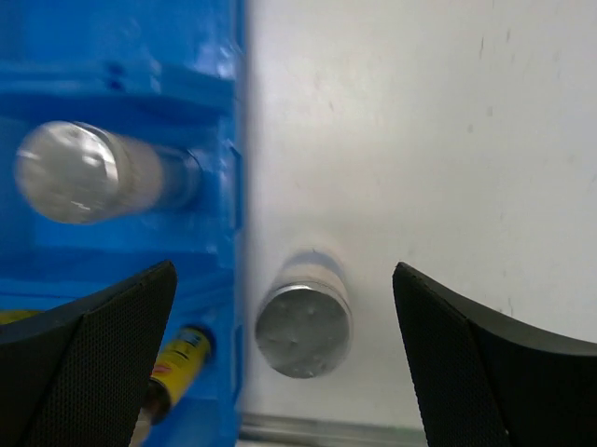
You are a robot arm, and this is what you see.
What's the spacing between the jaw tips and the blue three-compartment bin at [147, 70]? 0.176 m
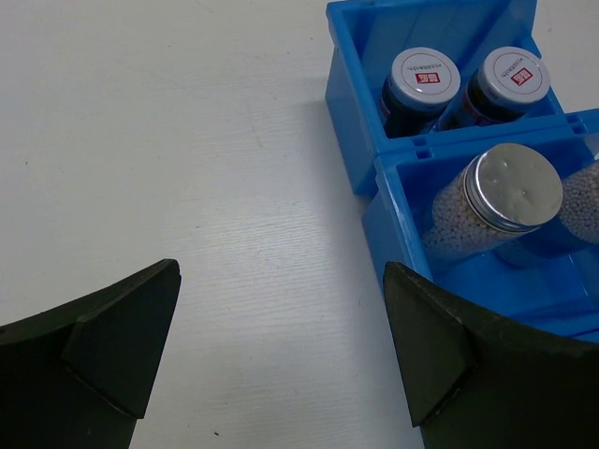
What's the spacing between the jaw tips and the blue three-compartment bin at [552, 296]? 0.342 m
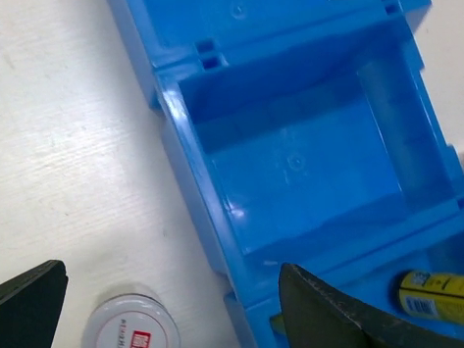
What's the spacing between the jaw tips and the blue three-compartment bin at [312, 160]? 0.259 m
